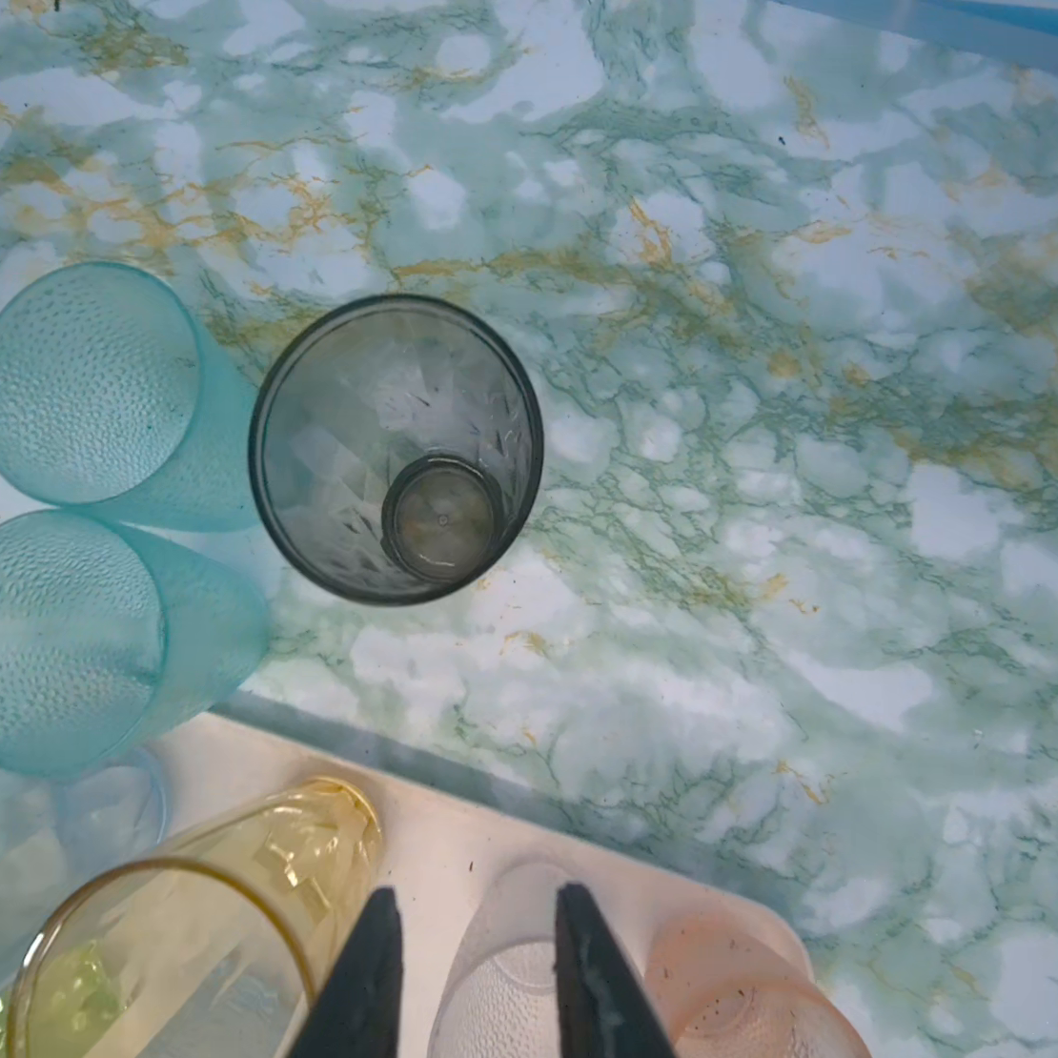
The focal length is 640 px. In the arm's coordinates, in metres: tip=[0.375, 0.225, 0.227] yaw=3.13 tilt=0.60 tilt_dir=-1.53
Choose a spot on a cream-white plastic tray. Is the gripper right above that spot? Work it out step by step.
Cream-white plastic tray: pixel (458, 844)
Where the gripper would land: (484, 732)
Offset right in the image ≈ -0.011 m
Offset up in the image ≈ -0.048 m
Image right, in the arm's axes = (cos(yaw), sin(yaw)) = (cos(3.13), sin(3.13)) = (-1.000, 0.012)
Image up, in the arm's axes = (-sin(yaw), cos(yaw)) = (-0.012, -1.000)
Move = offset right · image right + offset up · image up = -0.011 · (-1.000, 0.012) + (-0.048) · (-0.012, -1.000) = (0.012, 0.048) m
New position = tip + move = (0.375, 0.225) + (0.012, 0.048) = (0.387, 0.273) m
Distance to move = √(0.012² + 0.048²) = 0.049 m
Lined up (within 0.02 m)? 0.049 ≥ 0.02, so no
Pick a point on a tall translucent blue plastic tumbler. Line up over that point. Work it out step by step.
Tall translucent blue plastic tumbler: pixel (110, 391)
Where the gripper would land: (484, 732)
Offset right in the image ≈ -0.122 m
Offset up in the image ≈ 0.117 m
Image right, in the arm's axes = (cos(yaw), sin(yaw)) = (cos(3.13), sin(3.13)) = (-1.000, 0.012)
Image up, in the arm's axes = (-sin(yaw), cos(yaw)) = (-0.012, -1.000)
Move = offset right · image right + offset up · image up = -0.122 · (-1.000, 0.012) + 0.117 · (-0.012, -1.000) = (0.121, -0.118) m
New position = tip + move = (0.375, 0.225) + (0.121, -0.118) = (0.496, 0.107) m
Distance to move = √(0.121² + (-0.118)²) = 0.169 m
Already lined up (within 0.02 m)? 0.169 ≥ 0.02, so no
